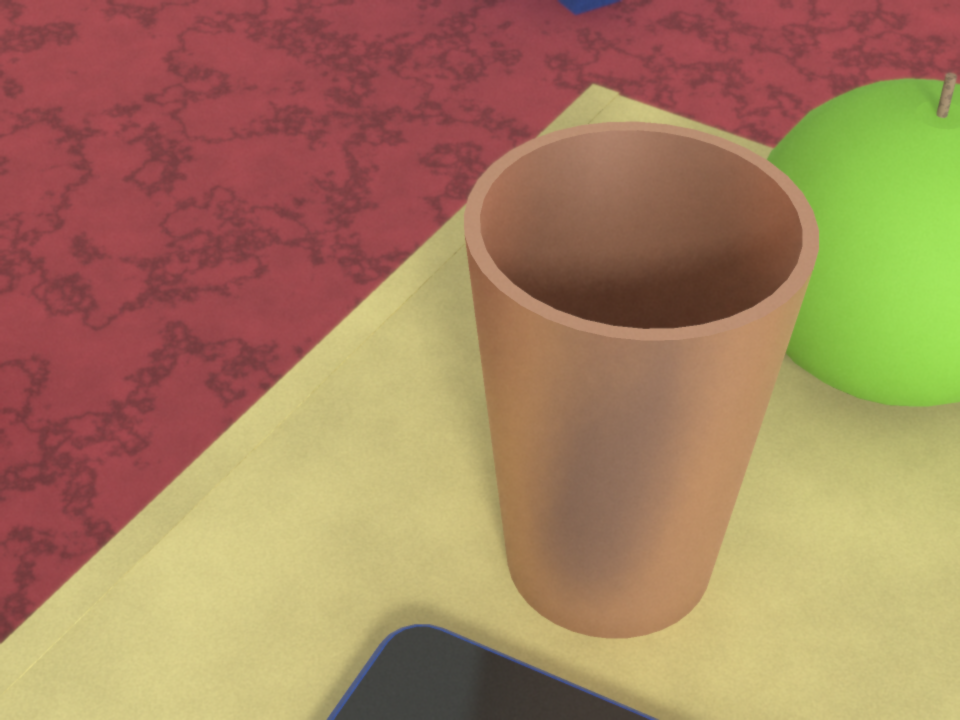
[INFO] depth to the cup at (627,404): 1 ft.
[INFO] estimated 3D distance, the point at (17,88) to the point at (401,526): 7 ft.
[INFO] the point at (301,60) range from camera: 8 ft.
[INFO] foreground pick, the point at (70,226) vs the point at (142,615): The point at (142,615).
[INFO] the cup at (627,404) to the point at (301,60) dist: 8 ft.
